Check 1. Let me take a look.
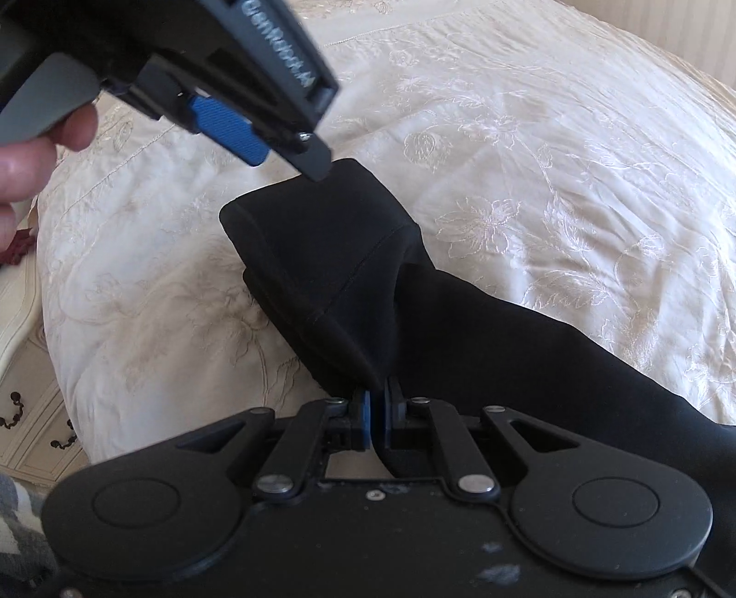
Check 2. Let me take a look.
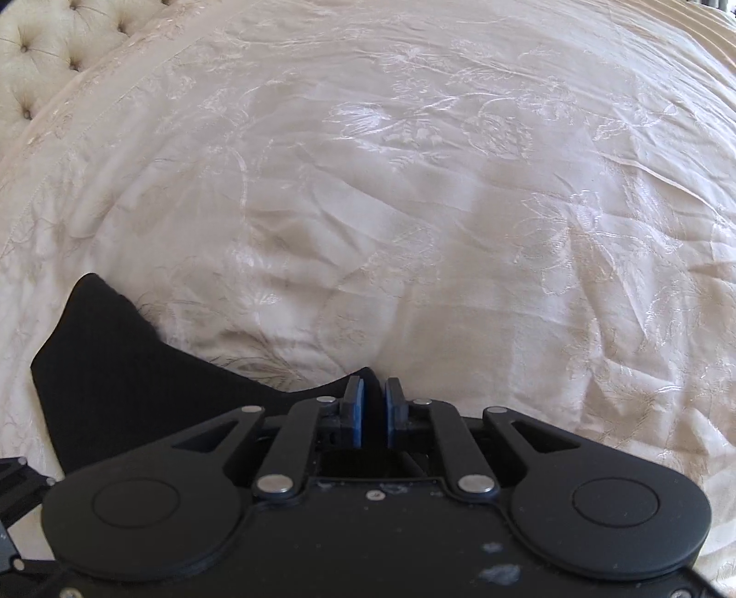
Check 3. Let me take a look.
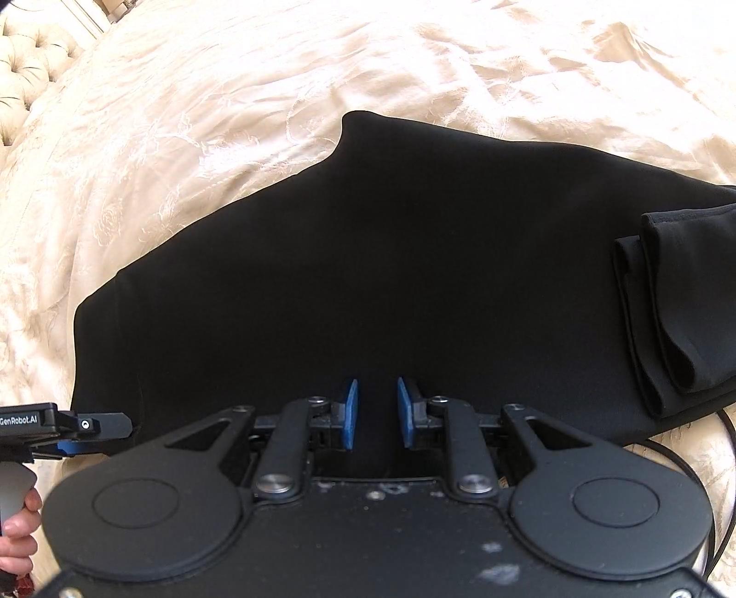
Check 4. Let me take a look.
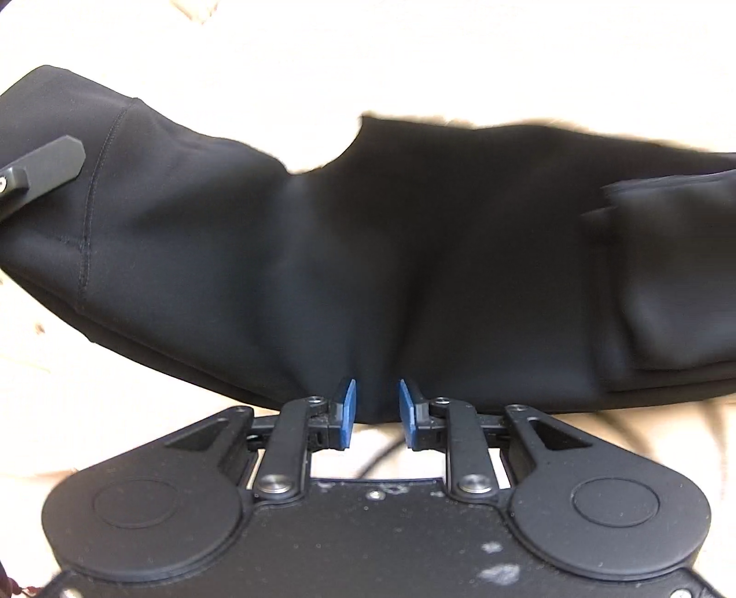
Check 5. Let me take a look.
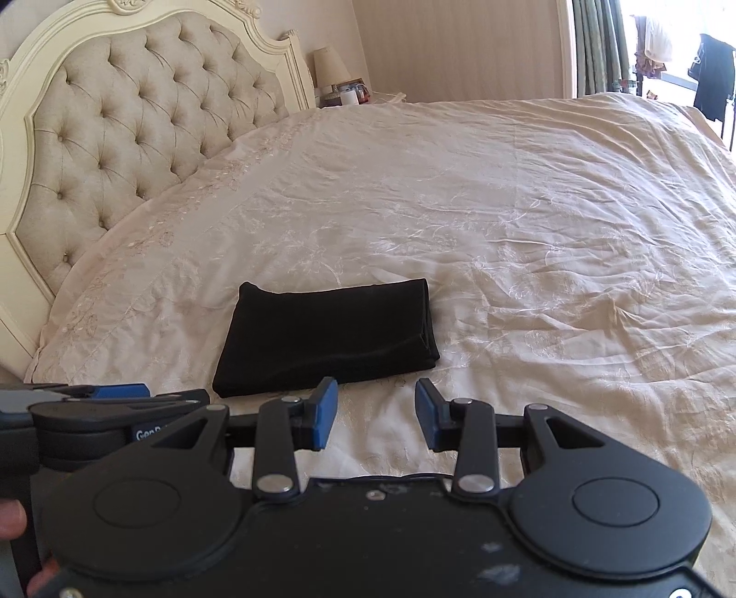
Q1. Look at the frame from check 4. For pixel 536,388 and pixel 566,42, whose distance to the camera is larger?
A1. pixel 566,42

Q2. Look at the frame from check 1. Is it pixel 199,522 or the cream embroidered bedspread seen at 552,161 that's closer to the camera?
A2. pixel 199,522

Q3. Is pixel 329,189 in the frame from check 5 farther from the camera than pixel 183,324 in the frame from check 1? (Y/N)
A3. Y

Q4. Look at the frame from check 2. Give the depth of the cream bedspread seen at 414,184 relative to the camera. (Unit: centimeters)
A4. 20.9 centimeters

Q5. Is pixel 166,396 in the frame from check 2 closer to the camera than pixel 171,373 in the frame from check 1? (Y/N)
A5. Y

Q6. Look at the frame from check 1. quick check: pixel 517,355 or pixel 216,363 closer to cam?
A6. pixel 517,355

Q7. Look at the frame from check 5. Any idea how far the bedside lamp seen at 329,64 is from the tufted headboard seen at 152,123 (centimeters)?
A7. 122.7 centimeters

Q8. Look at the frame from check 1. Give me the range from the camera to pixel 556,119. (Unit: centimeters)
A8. 35.2 centimeters

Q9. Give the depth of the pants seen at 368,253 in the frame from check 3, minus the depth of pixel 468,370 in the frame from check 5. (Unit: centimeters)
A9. -22.3 centimeters

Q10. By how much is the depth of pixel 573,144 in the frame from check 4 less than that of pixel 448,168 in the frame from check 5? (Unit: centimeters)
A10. 66.4 centimeters

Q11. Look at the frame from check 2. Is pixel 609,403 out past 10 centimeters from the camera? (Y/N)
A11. Y

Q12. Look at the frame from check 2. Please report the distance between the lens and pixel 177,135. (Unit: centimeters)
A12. 29.8 centimeters

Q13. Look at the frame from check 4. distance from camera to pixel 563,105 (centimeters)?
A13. 16.3 centimeters

